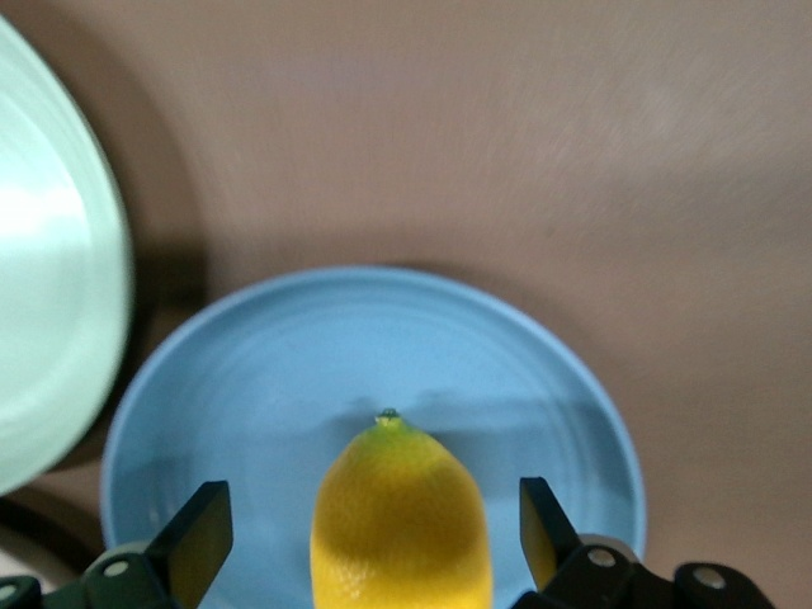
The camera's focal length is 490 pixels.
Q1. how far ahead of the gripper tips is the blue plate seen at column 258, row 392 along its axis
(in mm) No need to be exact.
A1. 30 millimetres

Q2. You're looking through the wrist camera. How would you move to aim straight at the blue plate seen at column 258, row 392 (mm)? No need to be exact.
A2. 48 millimetres left; 23 millimetres up

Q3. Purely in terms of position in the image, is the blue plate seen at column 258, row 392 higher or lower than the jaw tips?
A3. higher

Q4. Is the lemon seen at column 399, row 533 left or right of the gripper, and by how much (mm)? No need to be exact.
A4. 8 millimetres right

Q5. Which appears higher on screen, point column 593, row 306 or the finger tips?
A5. point column 593, row 306

